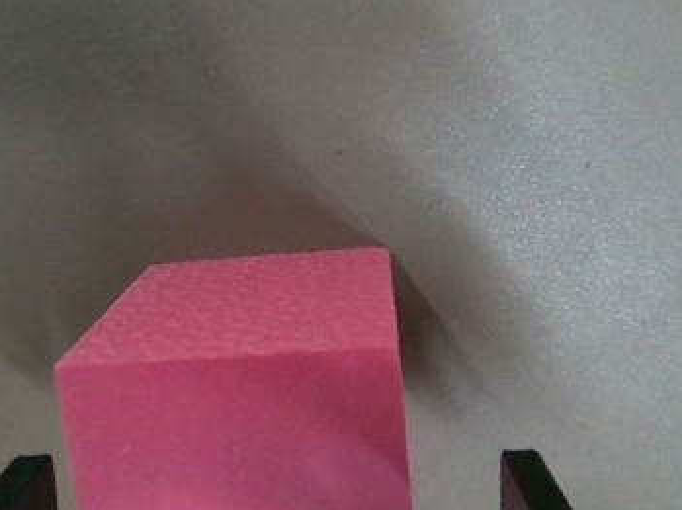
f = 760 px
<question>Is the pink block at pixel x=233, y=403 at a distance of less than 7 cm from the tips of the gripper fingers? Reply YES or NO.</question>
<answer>YES</answer>
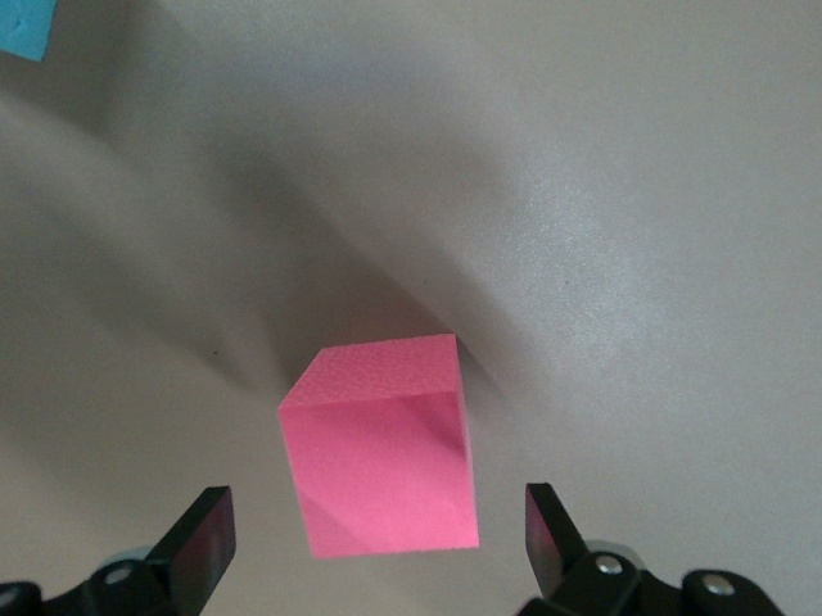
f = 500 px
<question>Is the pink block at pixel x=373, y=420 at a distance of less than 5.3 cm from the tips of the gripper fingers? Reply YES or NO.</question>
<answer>YES</answer>
